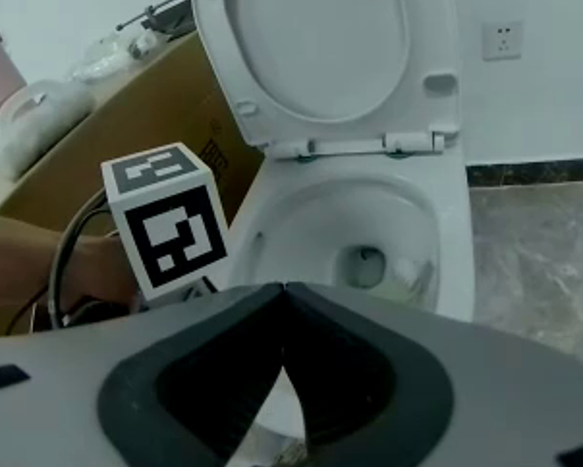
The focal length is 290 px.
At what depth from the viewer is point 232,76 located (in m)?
0.403

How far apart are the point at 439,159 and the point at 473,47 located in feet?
1.003

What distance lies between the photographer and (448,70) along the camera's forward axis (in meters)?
0.298

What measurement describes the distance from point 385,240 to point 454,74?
1.057ft

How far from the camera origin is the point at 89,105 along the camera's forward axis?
0.342 meters

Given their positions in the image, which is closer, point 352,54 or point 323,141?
point 352,54

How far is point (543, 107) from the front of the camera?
522 mm

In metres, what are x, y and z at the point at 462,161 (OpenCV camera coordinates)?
(0.258, -0.096, 0.394)

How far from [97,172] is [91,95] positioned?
12.3 cm

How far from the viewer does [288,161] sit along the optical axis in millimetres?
532

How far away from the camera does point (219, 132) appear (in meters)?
0.577

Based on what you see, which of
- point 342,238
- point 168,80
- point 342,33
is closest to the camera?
point 342,33

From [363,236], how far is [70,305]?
49.3cm

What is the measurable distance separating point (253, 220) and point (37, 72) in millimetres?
1306

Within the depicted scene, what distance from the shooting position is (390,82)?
0.342 m

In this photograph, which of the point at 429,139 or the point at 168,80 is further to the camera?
the point at 168,80

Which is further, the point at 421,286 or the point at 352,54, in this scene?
the point at 421,286

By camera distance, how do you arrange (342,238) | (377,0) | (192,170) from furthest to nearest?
(342,238) → (377,0) → (192,170)

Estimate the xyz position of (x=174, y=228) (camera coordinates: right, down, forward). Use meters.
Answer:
(-0.069, -0.001, 0.167)

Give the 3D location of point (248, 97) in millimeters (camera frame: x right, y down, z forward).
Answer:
(-71, -217, 430)

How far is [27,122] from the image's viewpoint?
0.286 m

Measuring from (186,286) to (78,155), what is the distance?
0.295m

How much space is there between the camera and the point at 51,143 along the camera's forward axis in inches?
12.09
